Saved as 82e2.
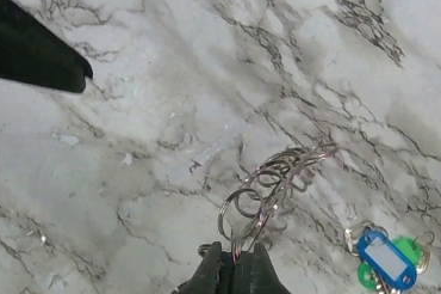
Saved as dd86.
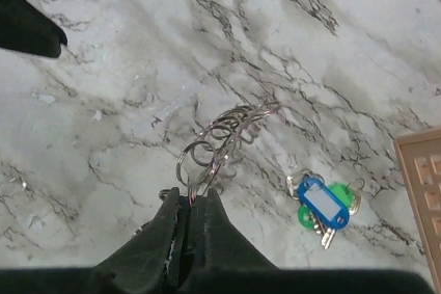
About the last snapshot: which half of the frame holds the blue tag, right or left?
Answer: Right
